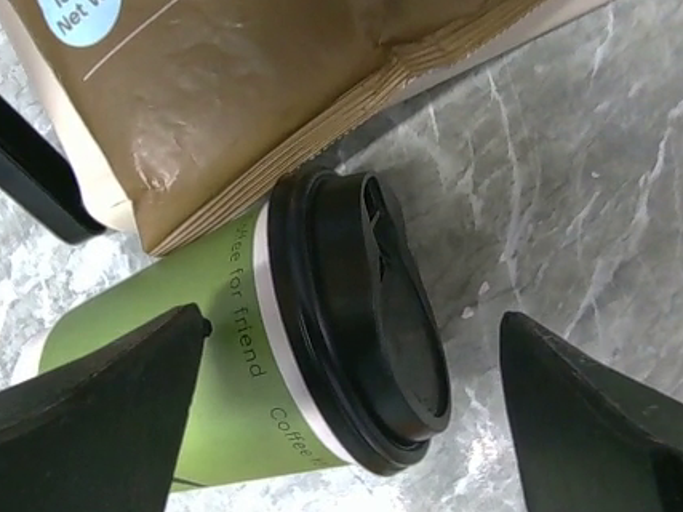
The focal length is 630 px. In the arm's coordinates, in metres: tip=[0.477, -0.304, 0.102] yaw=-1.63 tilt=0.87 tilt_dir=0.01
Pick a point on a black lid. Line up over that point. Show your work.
Black lid: at (352, 300)
Spot straight below the gripper: (349, 321)
Error right in the picture ~ 0.001 m
Error up in the picture ~ 0.005 m
Picture right, in the arm's axes = (cos(yaw), sin(yaw)) = (cos(-1.63), sin(-1.63)) = (-0.059, -0.998)
Picture up, in the arm's axes = (-sin(yaw), cos(yaw)) = (0.998, -0.059)
Move = error right * picture right + error up * picture up = 0.001 * (-0.059, -0.998) + 0.005 * (0.998, -0.059) = (0.005, -0.001) m
New position = tip + move = (0.477, -0.304) + (0.005, -0.001) = (0.482, -0.305) m
Length of the move = sqrt(0.005**2 + (-0.001)**2) = 0.005 m
Lined up to begin with (within 0.02 m)? 0.005 < 0.02, so yes
